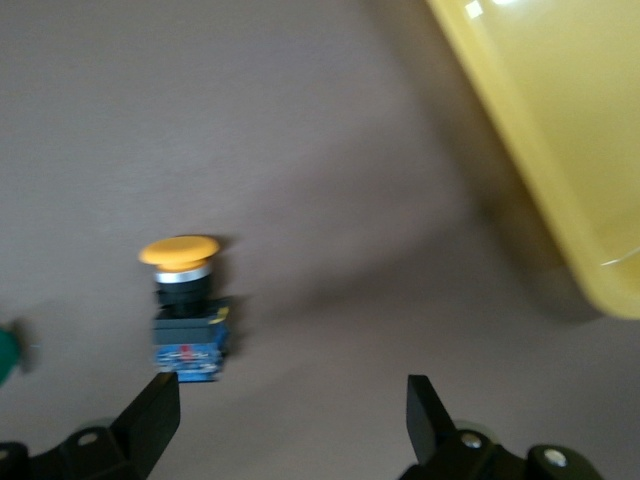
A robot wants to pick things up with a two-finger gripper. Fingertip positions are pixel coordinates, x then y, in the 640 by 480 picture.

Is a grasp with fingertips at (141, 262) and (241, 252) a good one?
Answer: Yes

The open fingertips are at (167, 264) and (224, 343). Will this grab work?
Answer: No

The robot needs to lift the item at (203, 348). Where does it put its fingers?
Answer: [[148, 304], [244, 304]]

